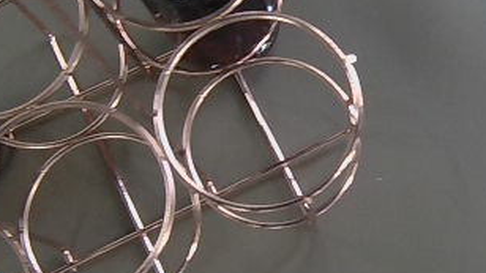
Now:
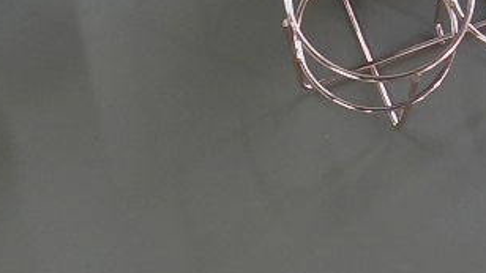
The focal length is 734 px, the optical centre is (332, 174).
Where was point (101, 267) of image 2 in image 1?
out of view
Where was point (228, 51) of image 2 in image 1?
out of view
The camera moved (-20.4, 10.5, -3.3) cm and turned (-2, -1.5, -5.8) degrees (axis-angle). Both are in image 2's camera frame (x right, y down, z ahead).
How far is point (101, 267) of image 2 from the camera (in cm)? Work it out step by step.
In image 1: out of view, so can't triangulate
Depth by eye ≈ 43.3 cm
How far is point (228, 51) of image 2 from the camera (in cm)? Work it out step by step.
In image 1: out of view, so can't triangulate
Depth by eye ≈ 45.2 cm
